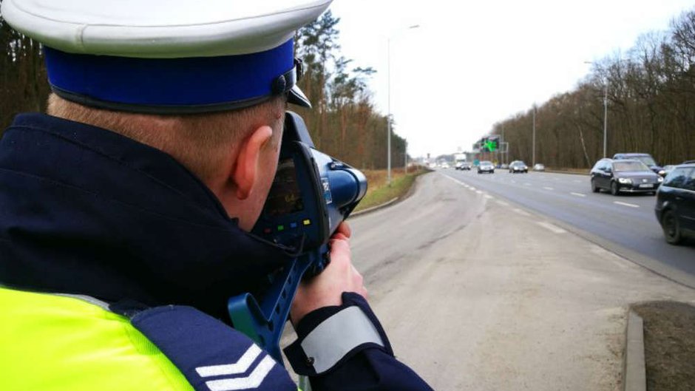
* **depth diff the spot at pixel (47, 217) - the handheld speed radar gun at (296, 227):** -232 millimeters
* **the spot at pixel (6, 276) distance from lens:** 509 millimeters
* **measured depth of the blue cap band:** 556 millimeters
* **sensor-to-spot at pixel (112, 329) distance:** 479 millimeters
